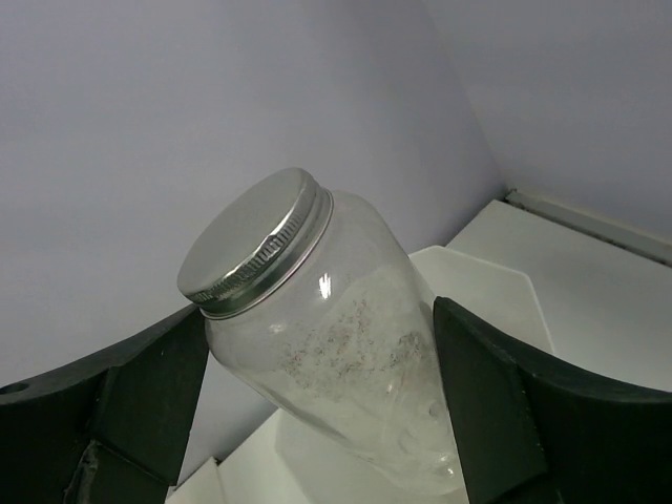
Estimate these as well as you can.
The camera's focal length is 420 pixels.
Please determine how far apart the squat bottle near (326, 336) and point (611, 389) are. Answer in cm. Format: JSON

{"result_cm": 7}

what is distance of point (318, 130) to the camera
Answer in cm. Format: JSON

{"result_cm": 58}

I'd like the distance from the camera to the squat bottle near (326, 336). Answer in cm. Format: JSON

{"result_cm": 12}

